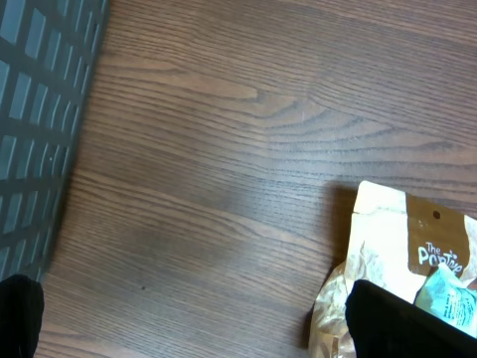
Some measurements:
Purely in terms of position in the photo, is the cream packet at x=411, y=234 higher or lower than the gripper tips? Higher
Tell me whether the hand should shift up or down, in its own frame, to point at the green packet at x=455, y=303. Down
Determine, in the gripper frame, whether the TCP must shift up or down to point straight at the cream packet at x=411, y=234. Down
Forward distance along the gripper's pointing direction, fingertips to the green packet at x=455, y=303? 10.1 centimetres
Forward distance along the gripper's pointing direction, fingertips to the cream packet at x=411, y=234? 14.0 centimetres
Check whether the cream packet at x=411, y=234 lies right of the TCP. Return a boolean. True
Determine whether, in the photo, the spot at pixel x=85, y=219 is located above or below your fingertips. Above
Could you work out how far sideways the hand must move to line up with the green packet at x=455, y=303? 19.5 centimetres right
